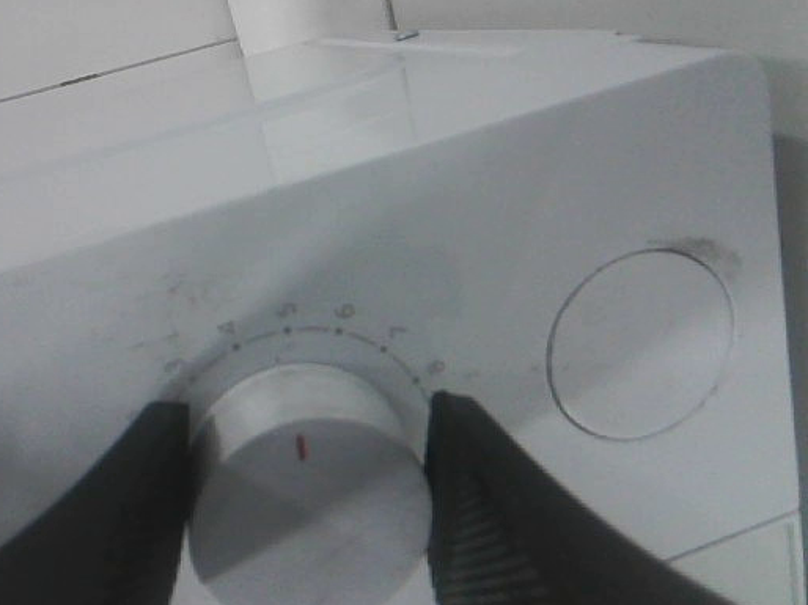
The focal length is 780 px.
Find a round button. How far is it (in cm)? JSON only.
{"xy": [639, 346], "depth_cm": 13.7}
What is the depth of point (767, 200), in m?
0.135
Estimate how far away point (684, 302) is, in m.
0.136
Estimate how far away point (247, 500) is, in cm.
10.9
